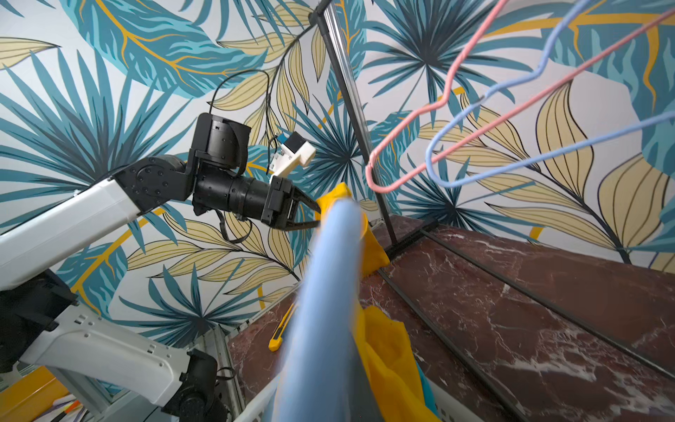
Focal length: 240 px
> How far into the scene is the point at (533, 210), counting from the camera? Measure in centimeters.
57.6
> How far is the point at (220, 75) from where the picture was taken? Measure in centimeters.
65.4
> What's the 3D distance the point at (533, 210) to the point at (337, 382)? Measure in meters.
0.710
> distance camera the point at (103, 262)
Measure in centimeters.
58.1
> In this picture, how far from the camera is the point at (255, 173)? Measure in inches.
29.1
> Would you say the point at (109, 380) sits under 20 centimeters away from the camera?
No.
